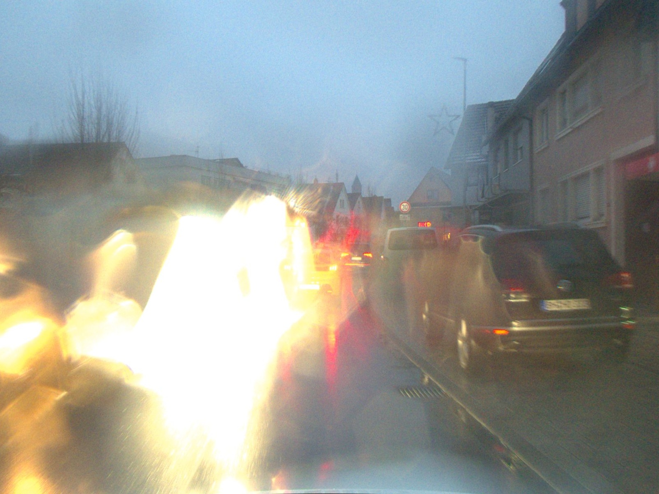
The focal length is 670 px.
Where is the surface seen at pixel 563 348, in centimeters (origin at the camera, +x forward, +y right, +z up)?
(731, 256, -106)

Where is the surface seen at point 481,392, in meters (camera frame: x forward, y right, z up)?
(7.18, 1.63, -1.49)

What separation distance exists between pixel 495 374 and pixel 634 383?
147 centimetres

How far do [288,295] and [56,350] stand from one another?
1112cm

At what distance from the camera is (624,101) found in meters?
16.7

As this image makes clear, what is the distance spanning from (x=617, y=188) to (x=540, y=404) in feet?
40.3

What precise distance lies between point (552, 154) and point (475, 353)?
17255mm

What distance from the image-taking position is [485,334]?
748 centimetres

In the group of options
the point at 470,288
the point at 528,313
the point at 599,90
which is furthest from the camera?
the point at 599,90

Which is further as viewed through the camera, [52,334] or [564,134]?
[564,134]

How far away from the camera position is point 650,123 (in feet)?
49.6

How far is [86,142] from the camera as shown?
21.1m

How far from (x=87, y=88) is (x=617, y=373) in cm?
1835

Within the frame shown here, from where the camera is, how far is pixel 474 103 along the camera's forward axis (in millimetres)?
50912

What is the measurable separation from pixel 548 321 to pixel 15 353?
5.44m

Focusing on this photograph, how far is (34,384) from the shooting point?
6305mm

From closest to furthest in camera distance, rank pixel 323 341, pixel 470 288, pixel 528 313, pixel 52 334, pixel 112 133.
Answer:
pixel 52 334 < pixel 528 313 < pixel 470 288 < pixel 323 341 < pixel 112 133

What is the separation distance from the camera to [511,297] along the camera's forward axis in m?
7.32

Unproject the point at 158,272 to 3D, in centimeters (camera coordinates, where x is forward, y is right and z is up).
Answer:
(3680, -947, -136)

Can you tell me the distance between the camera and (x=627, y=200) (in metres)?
17.2

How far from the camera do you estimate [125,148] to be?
20.9 meters

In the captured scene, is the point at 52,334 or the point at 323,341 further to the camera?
the point at 323,341

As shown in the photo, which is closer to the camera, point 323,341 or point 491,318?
point 491,318
